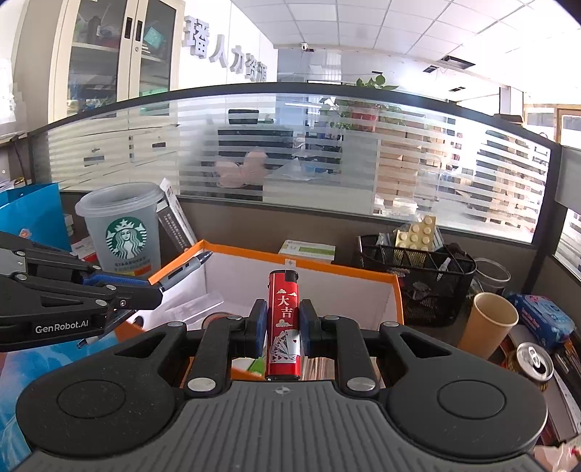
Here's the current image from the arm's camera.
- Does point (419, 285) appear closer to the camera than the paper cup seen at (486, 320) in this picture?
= no
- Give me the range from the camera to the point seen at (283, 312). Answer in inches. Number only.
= 4.7
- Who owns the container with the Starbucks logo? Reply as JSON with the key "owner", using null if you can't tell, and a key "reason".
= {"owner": null, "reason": "The photo does not show who owns the container."}
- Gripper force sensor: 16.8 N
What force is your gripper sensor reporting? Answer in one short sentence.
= My gripper force sensor reads 16.8 N.
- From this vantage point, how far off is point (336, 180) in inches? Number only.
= 17.7
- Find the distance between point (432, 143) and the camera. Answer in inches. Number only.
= 15.0
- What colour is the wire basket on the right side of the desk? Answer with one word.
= Black
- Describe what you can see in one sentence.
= A cluttered desk in a bright indoor space holds an open box, cups, a basket and various small items, with a curved partition and a glass-doored cabinet behind.
